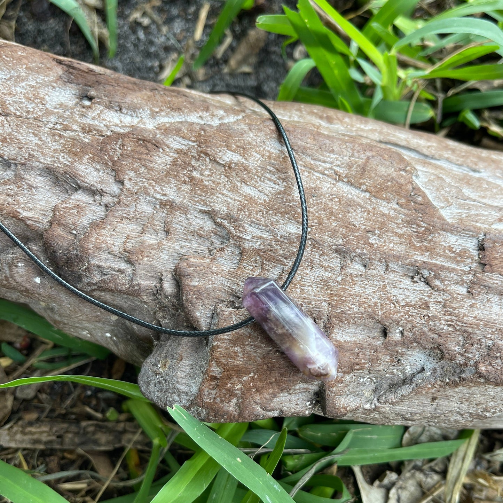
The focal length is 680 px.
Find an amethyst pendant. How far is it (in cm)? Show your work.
Pixel: (291, 329)
Edge pixels: (247, 280), (334, 378)
Apparent size = sqrt((334 - 247)**2 + (378 - 280)**2) = 131 px
Real size ~ 3.7 cm
Distance = focal length * real size / apparent size = 680 * 3.7 / 131 = 19.2 cm
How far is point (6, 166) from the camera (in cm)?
20.3
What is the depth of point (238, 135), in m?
0.213
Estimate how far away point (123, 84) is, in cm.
21.6
